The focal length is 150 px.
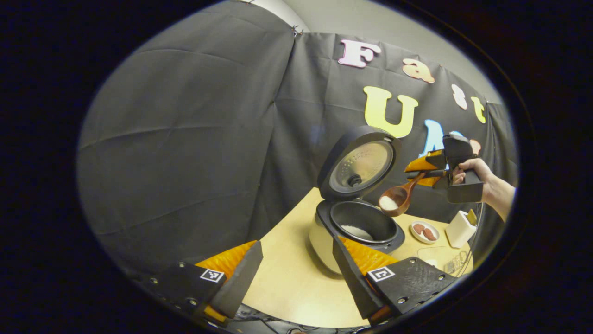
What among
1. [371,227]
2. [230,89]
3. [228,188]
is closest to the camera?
[371,227]

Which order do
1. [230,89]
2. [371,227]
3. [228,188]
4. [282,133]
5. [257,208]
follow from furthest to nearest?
1. [257,208]
2. [282,133]
3. [228,188]
4. [230,89]
5. [371,227]

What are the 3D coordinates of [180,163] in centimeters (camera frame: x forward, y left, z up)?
(51.5, 53.0, 4.1)

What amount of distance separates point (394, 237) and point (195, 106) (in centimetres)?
92.0

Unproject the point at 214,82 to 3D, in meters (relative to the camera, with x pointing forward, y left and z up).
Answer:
(0.515, 0.409, 0.493)

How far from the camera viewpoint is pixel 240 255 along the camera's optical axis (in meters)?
0.104

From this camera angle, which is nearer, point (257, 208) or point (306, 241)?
point (306, 241)

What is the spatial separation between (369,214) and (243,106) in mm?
841

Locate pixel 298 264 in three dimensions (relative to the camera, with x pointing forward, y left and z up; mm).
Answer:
(352, -1, -307)

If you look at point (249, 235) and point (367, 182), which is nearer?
point (367, 182)

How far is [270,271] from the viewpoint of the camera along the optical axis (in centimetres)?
30.8

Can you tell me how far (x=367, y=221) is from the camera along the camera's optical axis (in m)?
0.463

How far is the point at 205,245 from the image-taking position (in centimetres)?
67.1

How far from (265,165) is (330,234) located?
82.4 centimetres

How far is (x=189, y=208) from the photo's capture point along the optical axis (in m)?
0.586

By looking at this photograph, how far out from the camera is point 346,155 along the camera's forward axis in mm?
357

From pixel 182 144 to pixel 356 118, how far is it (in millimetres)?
959

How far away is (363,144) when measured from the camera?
33.1 cm

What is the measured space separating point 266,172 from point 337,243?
997mm

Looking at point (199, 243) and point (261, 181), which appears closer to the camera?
point (199, 243)

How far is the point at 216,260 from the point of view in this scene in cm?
8.5

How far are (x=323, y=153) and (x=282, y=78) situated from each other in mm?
698

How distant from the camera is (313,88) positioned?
0.850 m
